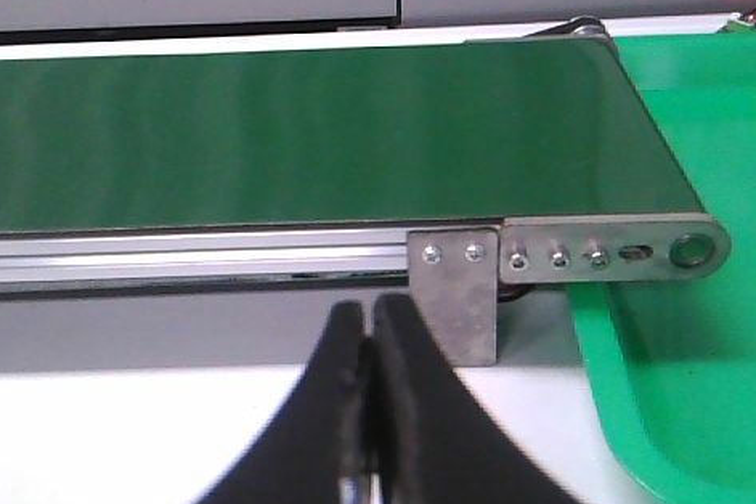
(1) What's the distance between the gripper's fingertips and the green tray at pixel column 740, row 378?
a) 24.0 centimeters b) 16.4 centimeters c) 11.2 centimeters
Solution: a
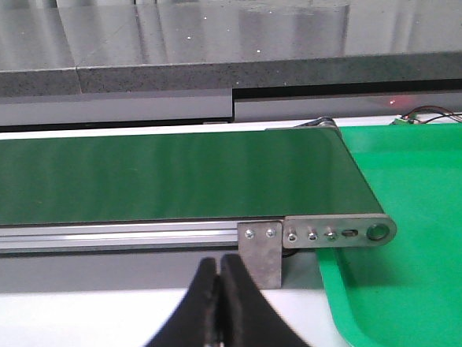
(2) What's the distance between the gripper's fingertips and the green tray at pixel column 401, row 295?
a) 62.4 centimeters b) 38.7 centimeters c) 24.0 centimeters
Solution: c
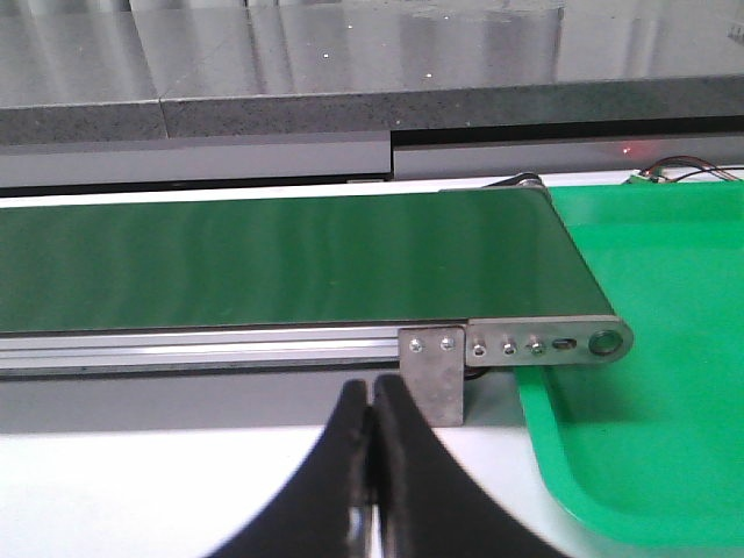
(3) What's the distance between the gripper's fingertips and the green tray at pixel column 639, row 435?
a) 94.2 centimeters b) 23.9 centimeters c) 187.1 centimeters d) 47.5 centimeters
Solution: b
